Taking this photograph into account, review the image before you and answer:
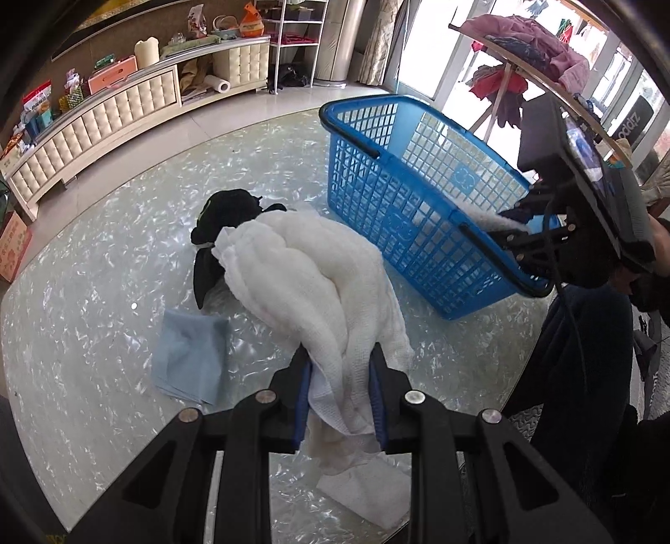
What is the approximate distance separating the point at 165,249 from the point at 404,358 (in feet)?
0.910

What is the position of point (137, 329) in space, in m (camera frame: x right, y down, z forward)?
(-0.207, 0.050, 0.201)

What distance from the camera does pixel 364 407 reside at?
10.1 centimetres

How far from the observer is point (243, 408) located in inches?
2.71

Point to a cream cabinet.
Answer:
(104, 113)

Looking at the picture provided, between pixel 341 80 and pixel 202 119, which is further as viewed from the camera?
pixel 341 80

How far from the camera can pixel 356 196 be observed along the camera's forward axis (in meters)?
0.250

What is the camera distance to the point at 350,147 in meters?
0.206

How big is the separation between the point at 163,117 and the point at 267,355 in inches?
58.69

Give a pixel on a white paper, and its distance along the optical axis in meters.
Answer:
[364, 494], 0.168 meters

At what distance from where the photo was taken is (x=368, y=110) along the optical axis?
23.9cm

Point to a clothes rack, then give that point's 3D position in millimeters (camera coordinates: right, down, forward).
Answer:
(500,93), at (575, -666, 591)

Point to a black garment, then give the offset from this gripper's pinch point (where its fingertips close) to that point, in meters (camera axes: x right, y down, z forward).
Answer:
[228,211], offset (-0.106, -0.101, 0.094)

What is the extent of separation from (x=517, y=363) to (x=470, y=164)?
26.3 cm

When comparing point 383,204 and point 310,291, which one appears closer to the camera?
point 310,291

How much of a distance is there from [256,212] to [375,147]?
13.4cm

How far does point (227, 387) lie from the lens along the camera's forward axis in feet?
0.656

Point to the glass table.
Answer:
(83, 335)

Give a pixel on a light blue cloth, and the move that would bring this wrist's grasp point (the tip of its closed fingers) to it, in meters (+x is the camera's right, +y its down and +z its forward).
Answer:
[190, 356], offset (-0.133, 0.033, 0.065)

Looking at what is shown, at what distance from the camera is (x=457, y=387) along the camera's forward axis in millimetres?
236

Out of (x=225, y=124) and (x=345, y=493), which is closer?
(x=345, y=493)

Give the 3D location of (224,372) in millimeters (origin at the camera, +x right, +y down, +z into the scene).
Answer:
(-103, 83, 206)

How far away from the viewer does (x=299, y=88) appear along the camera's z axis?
1386 millimetres
